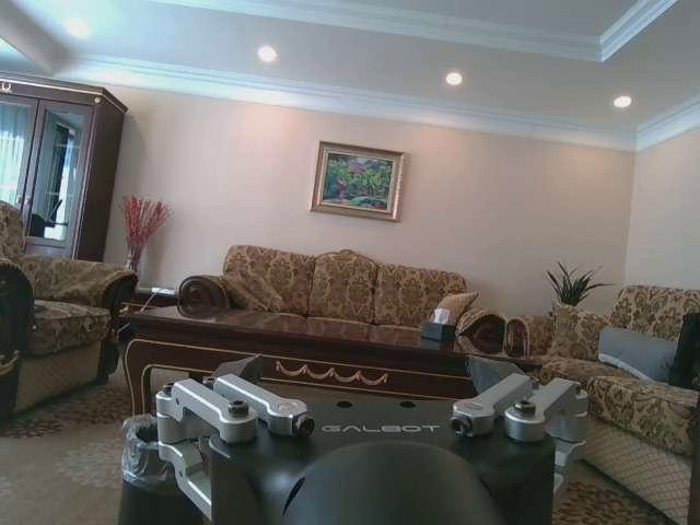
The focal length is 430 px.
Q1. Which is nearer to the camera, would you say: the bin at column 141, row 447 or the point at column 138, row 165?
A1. bin at column 141, row 447

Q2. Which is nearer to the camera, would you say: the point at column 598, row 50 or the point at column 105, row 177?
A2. point at column 598, row 50

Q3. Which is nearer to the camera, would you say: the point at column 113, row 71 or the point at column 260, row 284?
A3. point at column 260, row 284

